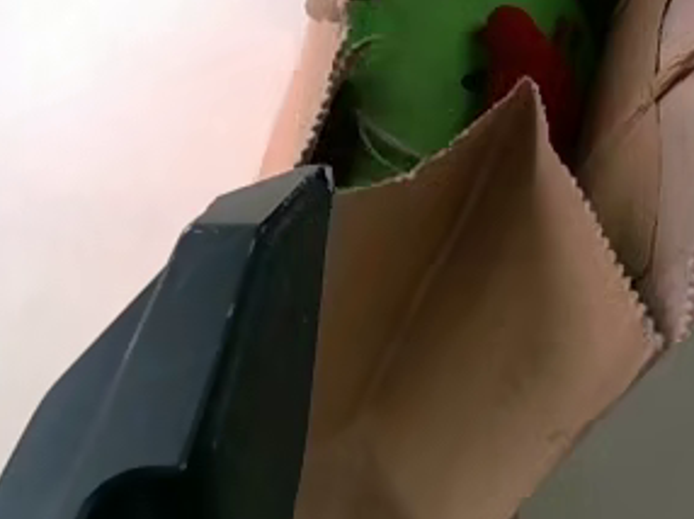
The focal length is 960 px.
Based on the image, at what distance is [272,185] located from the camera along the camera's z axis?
0.09m

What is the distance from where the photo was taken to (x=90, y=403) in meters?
0.07

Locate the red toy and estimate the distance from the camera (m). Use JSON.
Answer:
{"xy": [525, 47], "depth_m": 0.222}

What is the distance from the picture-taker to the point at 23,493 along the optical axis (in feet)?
0.22

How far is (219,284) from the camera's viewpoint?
0.07 meters

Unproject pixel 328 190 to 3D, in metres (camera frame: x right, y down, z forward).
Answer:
(-0.002, -0.007, 0.100)

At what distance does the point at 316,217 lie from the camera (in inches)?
3.69

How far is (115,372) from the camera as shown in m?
0.07

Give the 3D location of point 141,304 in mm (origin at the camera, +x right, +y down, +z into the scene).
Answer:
(-15, 3, 74)

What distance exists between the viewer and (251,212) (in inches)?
3.24

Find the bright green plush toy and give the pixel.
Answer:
(421, 52)

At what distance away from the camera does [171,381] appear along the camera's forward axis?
67 millimetres
